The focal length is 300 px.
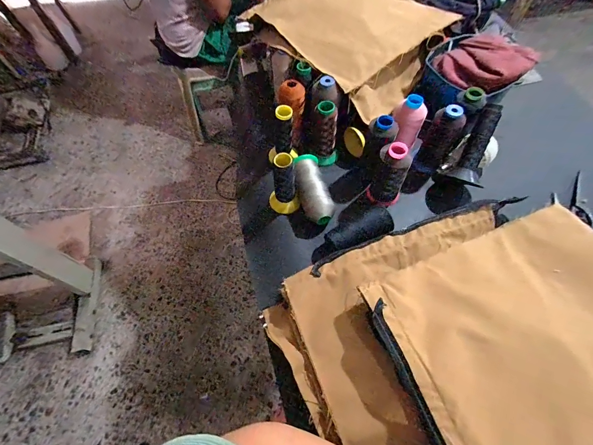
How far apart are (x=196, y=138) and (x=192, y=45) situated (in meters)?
0.609

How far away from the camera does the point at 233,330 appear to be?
50.65 inches

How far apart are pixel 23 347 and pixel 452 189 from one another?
172.5 cm

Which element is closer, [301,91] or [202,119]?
[301,91]

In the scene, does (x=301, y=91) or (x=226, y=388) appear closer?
(x=301, y=91)

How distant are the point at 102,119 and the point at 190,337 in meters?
1.639

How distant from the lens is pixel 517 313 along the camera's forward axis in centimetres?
39.6

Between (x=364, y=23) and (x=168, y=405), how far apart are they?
140.8cm

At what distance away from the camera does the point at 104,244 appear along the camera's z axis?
1.510m

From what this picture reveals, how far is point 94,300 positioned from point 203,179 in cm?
80.2

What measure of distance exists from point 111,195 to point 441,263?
5.790 ft

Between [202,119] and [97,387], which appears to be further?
[202,119]

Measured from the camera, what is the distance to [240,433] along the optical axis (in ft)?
0.939

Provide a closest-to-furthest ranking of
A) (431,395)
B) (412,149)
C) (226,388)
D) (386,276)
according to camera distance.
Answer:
(431,395)
(386,276)
(412,149)
(226,388)

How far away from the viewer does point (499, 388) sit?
349mm

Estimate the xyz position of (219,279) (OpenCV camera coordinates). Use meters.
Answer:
(-0.359, 0.265, 1.397)

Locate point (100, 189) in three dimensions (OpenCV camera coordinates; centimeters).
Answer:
(-111.7, -18.6, 169.7)

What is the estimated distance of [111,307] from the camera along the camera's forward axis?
135.9cm

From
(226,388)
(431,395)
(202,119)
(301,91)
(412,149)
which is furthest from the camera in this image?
(202,119)

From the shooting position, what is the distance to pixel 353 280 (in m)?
0.436

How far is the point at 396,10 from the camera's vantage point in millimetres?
669

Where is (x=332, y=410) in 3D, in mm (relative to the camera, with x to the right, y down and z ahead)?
(44, 234, 370)

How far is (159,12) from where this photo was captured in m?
1.270
